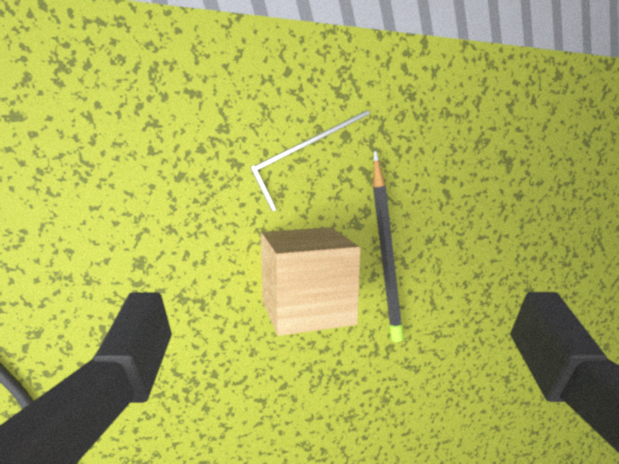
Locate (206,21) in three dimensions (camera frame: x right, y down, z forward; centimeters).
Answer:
(-4.8, -9.9, 18.8)

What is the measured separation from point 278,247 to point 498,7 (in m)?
0.187

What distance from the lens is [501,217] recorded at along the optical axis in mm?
265

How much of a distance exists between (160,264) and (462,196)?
0.184 metres

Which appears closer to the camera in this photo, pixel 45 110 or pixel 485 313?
pixel 45 110

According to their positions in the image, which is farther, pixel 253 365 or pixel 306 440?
pixel 306 440

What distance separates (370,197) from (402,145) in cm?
3.5

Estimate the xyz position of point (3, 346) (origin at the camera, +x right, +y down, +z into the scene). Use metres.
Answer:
(-0.151, 0.057, 0.197)

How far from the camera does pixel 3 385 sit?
0.197 meters

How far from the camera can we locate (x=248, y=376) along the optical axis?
0.788 ft

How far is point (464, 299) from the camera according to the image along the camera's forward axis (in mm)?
273

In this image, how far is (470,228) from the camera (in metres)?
0.260

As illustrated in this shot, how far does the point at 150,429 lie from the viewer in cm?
23.0

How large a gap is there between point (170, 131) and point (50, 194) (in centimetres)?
6.3

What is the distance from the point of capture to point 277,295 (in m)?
0.187

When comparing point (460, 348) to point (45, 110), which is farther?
point (460, 348)

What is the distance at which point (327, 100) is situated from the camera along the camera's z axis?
21.3cm
